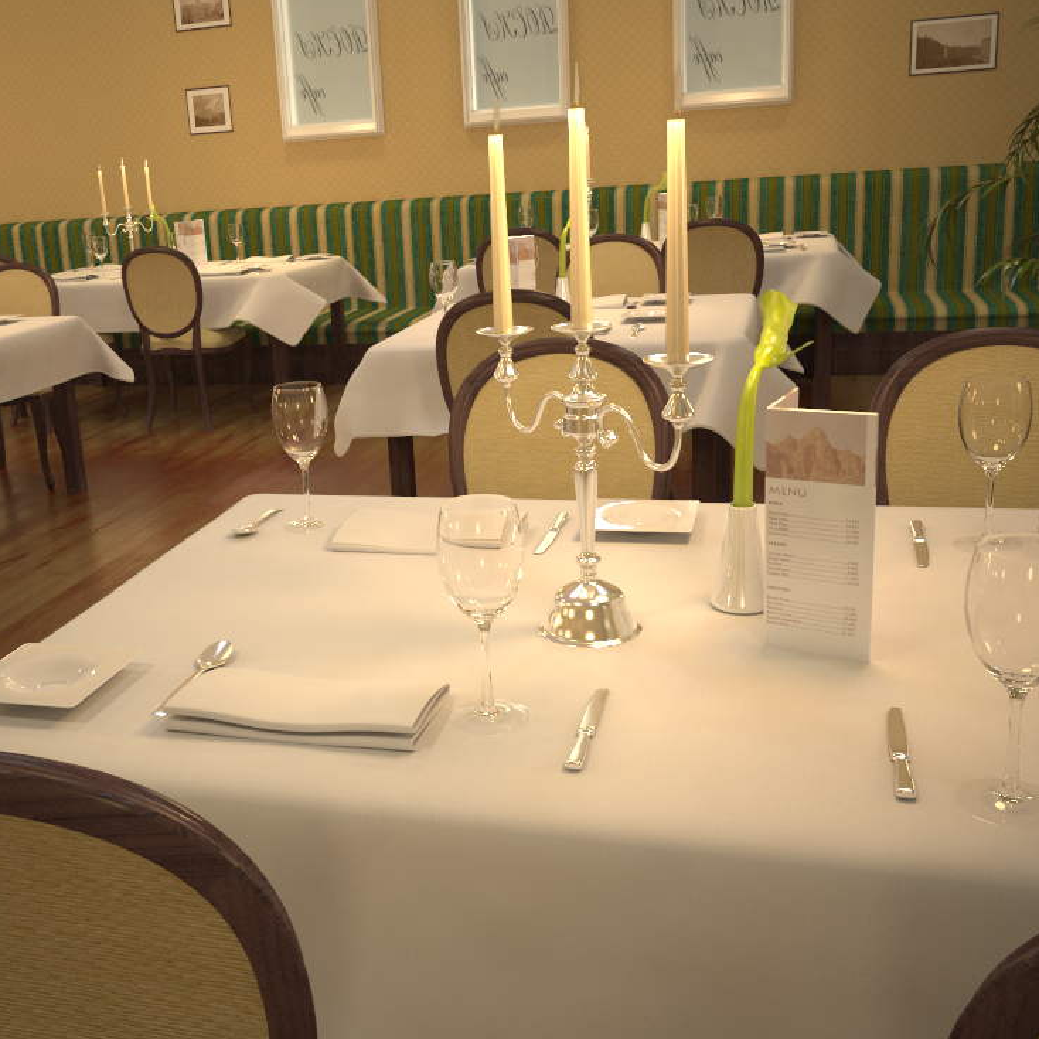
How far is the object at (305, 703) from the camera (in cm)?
133.0
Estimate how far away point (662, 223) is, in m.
6.179
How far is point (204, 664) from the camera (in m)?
1.425
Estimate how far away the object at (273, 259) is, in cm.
729.5
